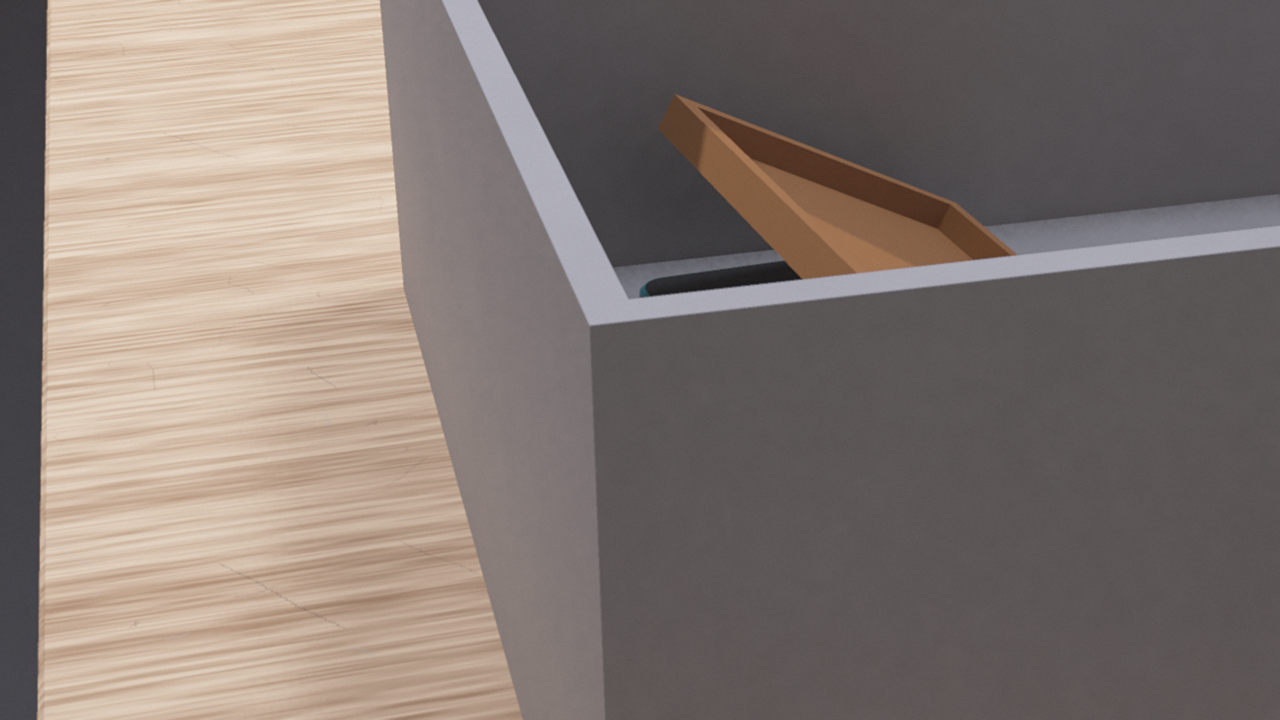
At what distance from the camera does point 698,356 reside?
362mm

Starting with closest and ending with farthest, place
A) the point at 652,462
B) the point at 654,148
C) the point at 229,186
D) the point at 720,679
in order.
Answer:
1. the point at 652,462
2. the point at 720,679
3. the point at 654,148
4. the point at 229,186

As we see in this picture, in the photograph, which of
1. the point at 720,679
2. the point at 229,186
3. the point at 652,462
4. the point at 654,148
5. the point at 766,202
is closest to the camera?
the point at 652,462

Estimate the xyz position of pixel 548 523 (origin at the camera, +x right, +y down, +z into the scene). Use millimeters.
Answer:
(-19, 35, 441)

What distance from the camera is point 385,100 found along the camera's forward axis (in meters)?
0.972

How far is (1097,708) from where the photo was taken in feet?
1.366

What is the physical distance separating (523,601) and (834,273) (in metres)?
0.158

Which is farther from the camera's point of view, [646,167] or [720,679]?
[646,167]

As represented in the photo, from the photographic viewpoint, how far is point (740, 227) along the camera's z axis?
2.595ft

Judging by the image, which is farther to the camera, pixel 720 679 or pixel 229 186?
pixel 229 186

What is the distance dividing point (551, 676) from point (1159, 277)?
16.9cm

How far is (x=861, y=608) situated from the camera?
1.290 ft

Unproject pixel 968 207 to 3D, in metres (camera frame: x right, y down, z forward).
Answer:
(0.127, -0.059, 0.808)

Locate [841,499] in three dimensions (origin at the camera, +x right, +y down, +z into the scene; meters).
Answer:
(0.037, 0.026, 0.382)

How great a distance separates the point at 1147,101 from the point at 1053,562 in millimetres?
445

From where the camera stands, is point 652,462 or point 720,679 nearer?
point 652,462

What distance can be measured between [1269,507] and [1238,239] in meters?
0.057

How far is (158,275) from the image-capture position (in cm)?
79.8

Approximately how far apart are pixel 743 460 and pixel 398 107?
36.2 cm

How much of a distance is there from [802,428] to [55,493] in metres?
0.350

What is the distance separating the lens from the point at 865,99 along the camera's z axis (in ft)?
2.555

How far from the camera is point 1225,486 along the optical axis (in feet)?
1.309

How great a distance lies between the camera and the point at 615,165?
76.9 centimetres
